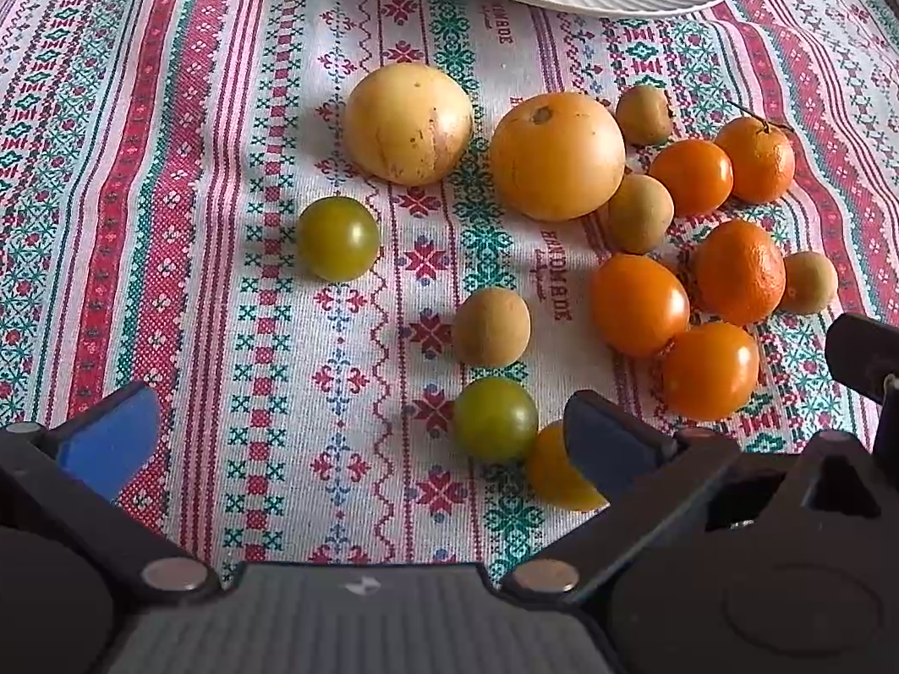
If you read the image row by row starting at the bottom edge, which of the green tomato seen at [336, 230] or the yellow round fruit seen at [406, 119] comes up first?
A) the yellow round fruit
B) the green tomato
B) the green tomato
If a banner gradually covered the image from the top down, which of the yellow round fruit seen at [406, 119] or the green tomato seen at [336, 230] would be hidden first?
A) the green tomato
B) the yellow round fruit
B) the yellow round fruit
